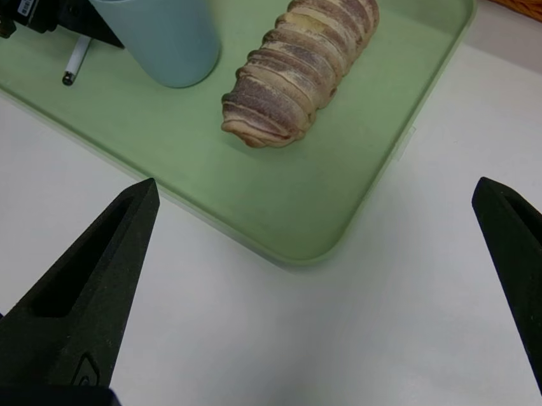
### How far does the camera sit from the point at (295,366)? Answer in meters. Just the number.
0.268

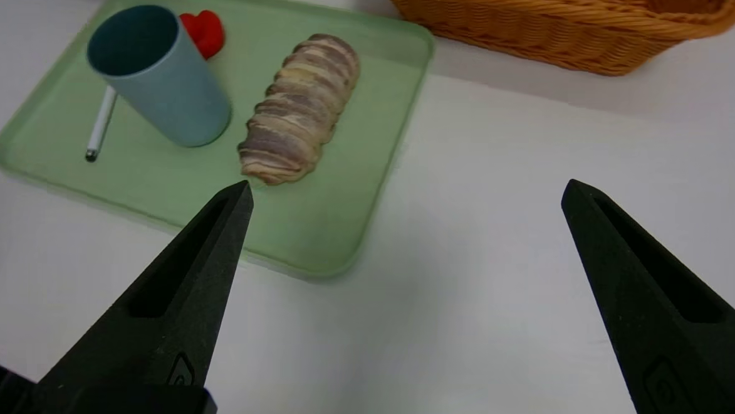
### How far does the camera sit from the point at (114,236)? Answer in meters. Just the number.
0.356

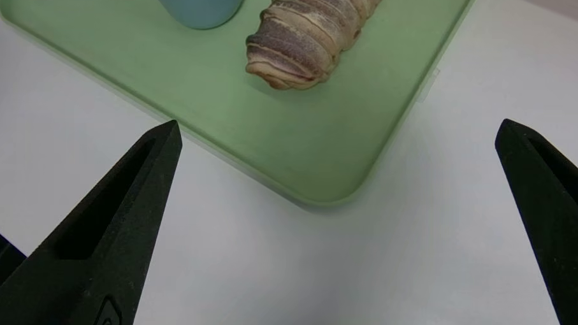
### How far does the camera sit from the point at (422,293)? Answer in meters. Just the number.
0.265

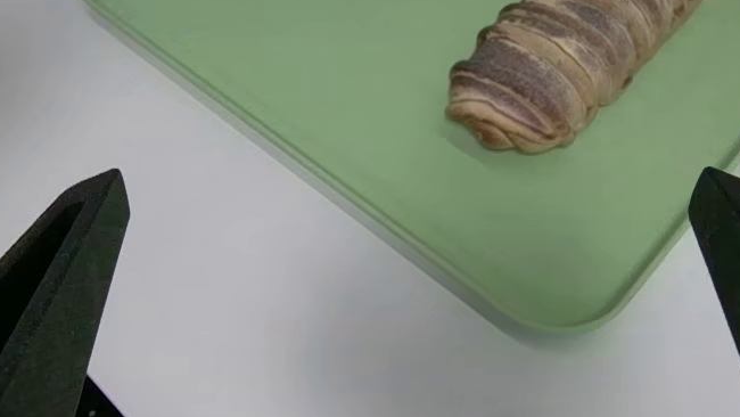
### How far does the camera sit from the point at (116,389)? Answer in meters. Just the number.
0.341

